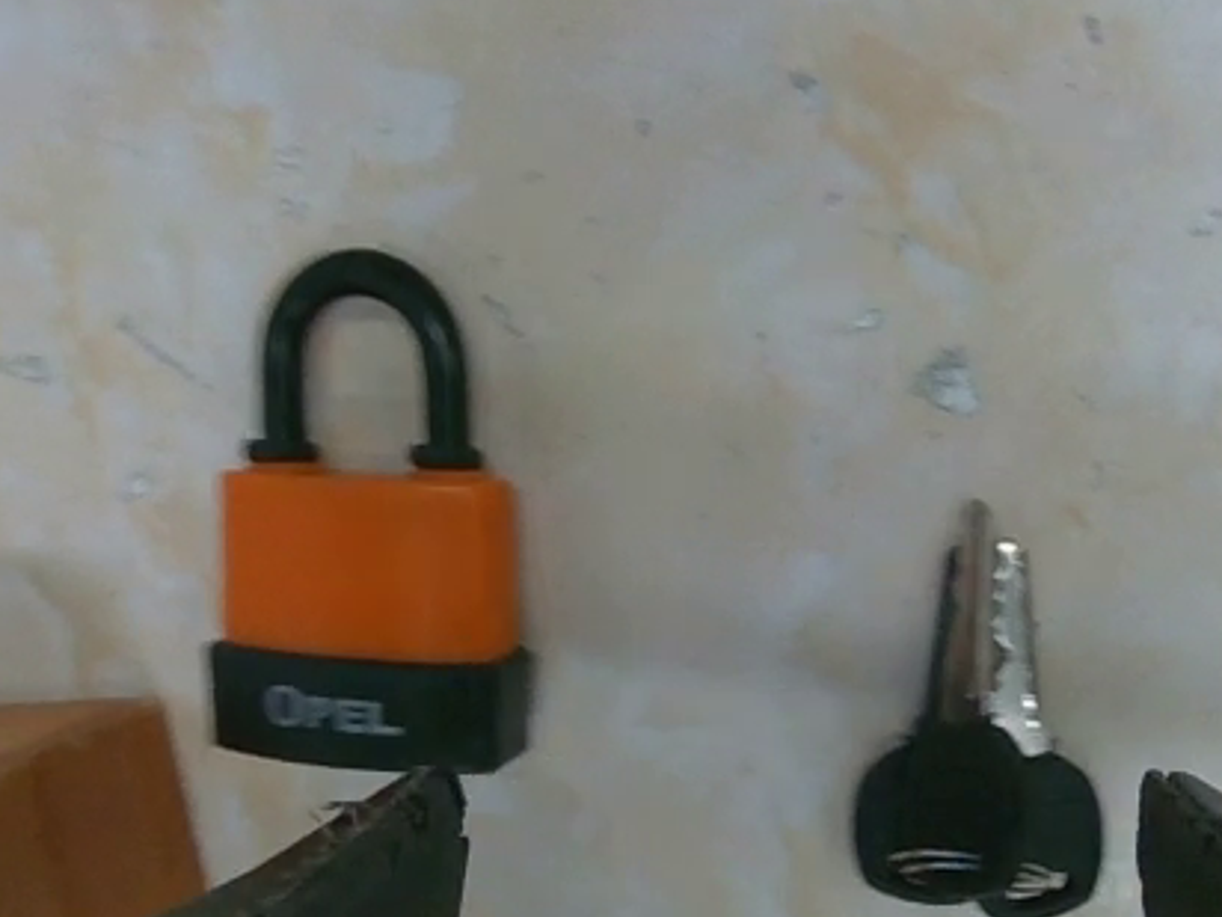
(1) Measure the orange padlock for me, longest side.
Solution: approx. 7.2 cm
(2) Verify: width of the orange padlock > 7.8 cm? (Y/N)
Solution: N
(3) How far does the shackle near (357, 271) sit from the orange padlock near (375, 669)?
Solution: approx. 5.6 cm
